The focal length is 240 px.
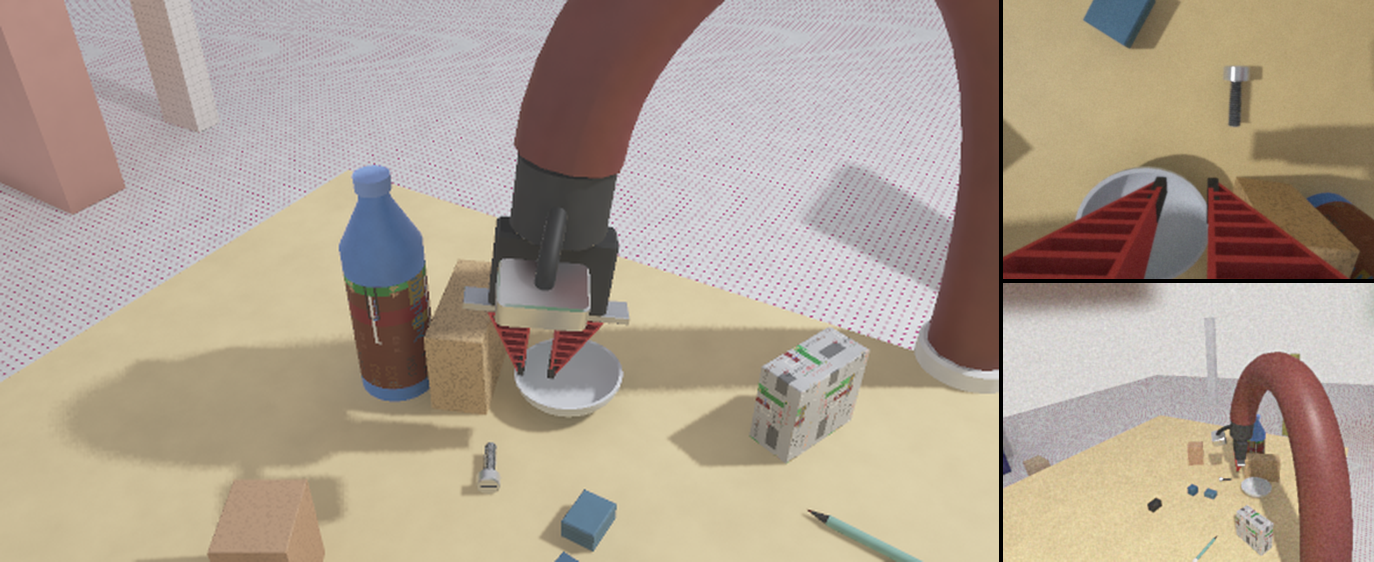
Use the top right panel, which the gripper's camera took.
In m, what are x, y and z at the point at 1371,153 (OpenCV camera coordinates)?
(0.162, 0.012, 0.199)

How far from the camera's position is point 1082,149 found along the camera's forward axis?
0.186 meters

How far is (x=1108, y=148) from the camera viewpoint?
7.34 inches

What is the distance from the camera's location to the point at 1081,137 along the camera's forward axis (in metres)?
0.183

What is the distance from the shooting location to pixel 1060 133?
0.597 feet

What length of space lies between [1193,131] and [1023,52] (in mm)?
126

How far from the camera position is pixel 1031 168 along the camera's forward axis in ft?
0.616

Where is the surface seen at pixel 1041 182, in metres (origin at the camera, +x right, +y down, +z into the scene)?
(-0.110, 0.032, 0.191)

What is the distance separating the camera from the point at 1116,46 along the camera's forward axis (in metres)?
0.167

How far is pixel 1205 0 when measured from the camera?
0.162 meters

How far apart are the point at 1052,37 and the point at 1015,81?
0.039 metres

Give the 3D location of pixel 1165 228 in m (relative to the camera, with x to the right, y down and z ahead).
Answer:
(-0.018, 0.073, 0.203)

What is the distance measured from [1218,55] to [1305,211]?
0.125 meters

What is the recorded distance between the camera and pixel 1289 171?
200mm

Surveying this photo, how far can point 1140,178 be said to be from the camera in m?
0.187
